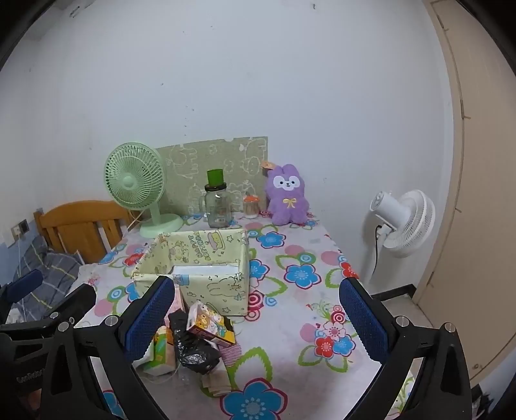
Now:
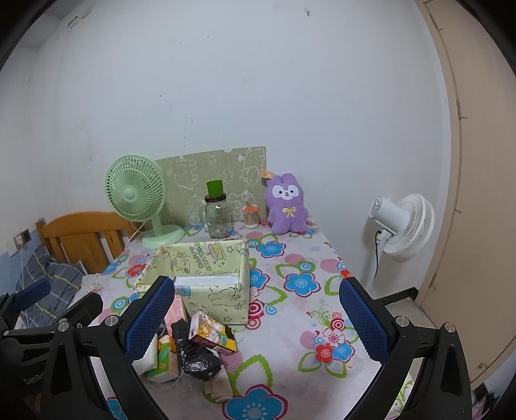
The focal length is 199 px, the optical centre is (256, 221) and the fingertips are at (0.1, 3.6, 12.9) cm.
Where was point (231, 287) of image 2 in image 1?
[231, 276]
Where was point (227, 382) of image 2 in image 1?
[226, 376]
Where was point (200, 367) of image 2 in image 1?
[198, 360]
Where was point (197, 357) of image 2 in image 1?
[195, 349]
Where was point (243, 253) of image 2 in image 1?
[243, 242]
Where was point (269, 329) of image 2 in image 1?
[269, 321]
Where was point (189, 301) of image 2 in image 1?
[187, 290]
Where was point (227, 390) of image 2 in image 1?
[225, 383]
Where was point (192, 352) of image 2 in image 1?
[190, 344]
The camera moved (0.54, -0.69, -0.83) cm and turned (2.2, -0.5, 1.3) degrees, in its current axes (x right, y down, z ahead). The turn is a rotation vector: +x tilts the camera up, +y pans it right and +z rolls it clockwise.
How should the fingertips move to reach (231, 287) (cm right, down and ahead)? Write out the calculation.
Match in image 1: (231, 276)
Lens distortion: small
Without the rotation = (231, 276) rotated by (-2.2, 0.5, -1.3) degrees = (234, 285)
Disparity in x = 234 - 231 = 3 px, too small to triangulate
Estimated depth ~ 28.8 cm
Right of the camera ~ -3.8 cm
Down from the camera ~ 10.0 cm
Offset = (right, down, depth) - fingertips = (-3.8, 10.0, 28.8) - (0.1, 3.6, 12.9) = (-3.9, 6.4, 15.9) cm
Between the fingers? no
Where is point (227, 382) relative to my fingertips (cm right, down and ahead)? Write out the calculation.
Match in image 1: (226, 376)
Lens distortion: too large to triangulate
Estimated depth ~ 21.0 cm
Right of the camera ~ -4.0 cm
Down from the camera ~ 22.7 cm
Offset = (right, down, depth) - fingertips = (-4.0, 22.7, 21.0) - (0.1, 3.6, 12.9) = (-4.1, 19.1, 8.1) cm
Between the fingers? no
